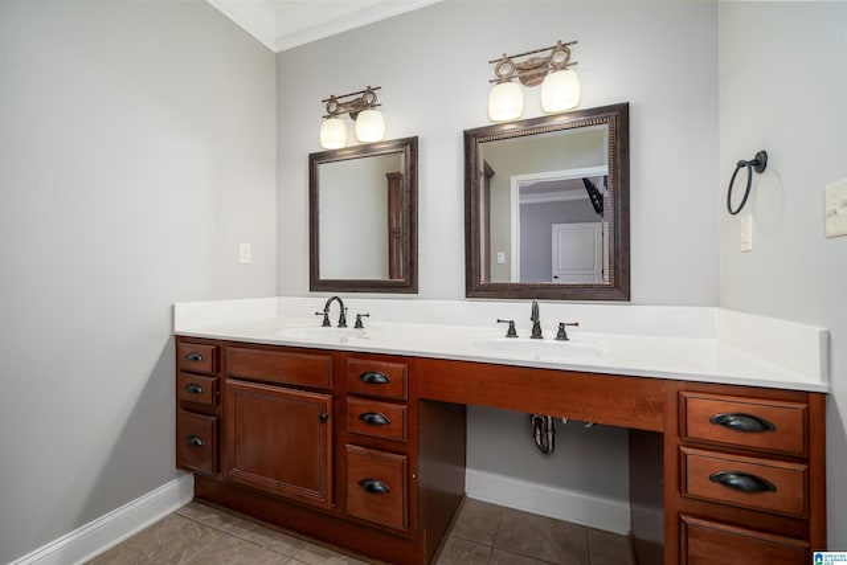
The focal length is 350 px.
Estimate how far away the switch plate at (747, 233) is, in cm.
117.1
